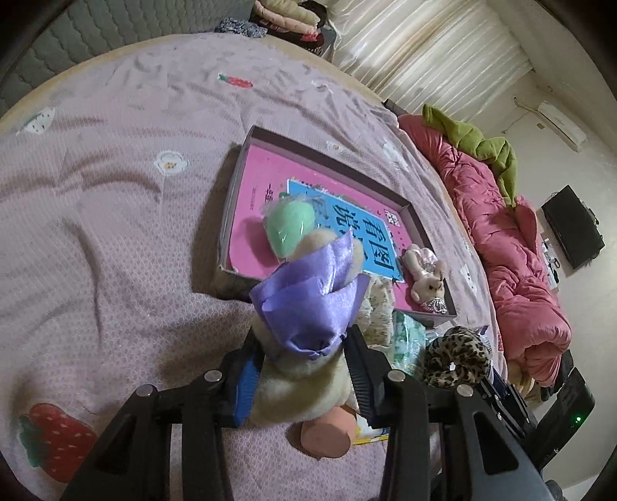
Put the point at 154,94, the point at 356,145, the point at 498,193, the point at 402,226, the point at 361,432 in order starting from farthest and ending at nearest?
the point at 498,193 → the point at 356,145 → the point at 402,226 → the point at 154,94 → the point at 361,432

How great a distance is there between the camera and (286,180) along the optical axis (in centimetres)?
27.6

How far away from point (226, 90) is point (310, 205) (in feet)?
1.000

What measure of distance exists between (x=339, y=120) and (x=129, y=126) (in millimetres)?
455

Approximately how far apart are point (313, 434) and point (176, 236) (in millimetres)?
178

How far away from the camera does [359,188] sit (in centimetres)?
35.8

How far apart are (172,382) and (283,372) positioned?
0.247ft

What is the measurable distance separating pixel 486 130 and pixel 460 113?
1.711 ft

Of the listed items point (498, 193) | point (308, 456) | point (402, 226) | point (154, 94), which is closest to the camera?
point (308, 456)

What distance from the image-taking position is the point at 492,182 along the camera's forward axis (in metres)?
0.772

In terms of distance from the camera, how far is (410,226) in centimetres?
37.8

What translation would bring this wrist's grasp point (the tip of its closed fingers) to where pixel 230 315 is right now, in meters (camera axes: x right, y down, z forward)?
(-0.050, -0.004, 0.021)

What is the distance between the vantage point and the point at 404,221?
0.392 meters

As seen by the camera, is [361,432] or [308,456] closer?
[308,456]

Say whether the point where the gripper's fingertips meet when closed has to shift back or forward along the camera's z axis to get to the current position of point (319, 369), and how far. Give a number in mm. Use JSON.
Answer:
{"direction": "back", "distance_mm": 28}

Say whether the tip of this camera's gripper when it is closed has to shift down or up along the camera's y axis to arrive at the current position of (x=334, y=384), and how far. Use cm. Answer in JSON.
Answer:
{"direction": "down", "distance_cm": 2.2}

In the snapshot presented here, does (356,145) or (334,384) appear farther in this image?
(356,145)

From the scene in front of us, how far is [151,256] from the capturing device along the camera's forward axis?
0.457ft

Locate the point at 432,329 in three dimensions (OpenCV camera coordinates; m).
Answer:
(0.173, 0.082, 0.284)

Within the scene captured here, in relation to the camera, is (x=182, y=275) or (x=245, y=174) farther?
(x=245, y=174)

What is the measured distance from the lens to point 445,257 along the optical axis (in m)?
0.422

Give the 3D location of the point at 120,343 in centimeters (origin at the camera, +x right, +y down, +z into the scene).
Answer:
(-11.3, 4.6, 10.7)

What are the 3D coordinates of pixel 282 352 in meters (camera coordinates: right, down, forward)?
(-0.010, 0.035, 0.094)

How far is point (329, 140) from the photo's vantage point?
0.388 m

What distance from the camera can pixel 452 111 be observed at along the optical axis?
6.847 feet

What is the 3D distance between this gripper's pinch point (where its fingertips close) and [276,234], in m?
0.087

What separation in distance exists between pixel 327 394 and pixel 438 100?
3291mm
